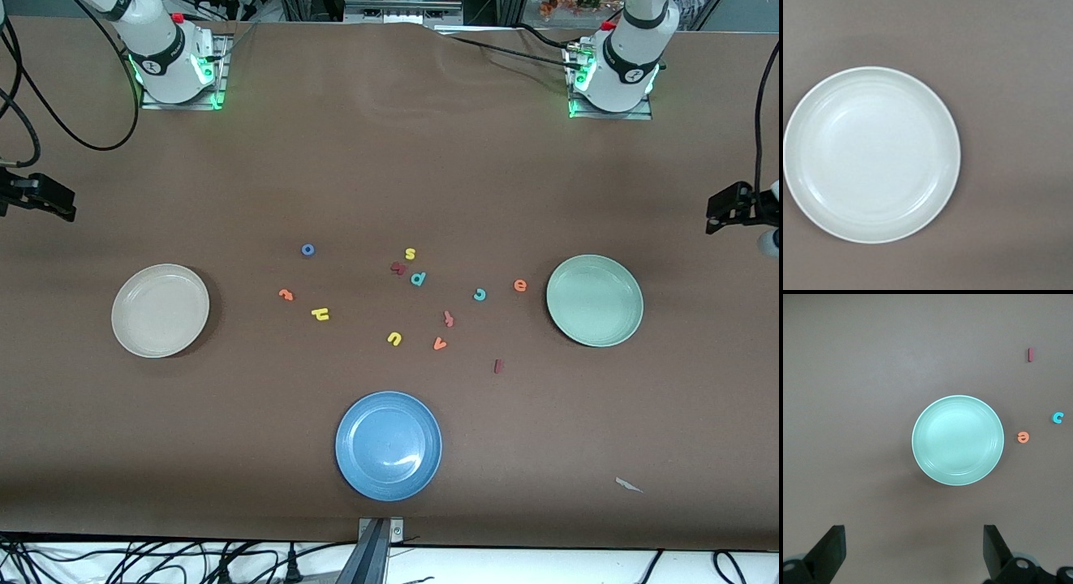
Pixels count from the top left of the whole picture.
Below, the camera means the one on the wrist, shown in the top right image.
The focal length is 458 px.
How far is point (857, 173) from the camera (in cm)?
53.4
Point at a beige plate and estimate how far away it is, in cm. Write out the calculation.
Location: (870, 155)
Edge pixels: (808, 92), (934, 218)
Apparent span = √((934 - 808)² + (218 - 92)²) = 178 px
Physical span ≈ 19.9 cm
Depth = focal length · physical span / apparent span = 458 · 19.9 / 178 = 51.2 cm
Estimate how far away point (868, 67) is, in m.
0.49
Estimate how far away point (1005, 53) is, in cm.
50.9
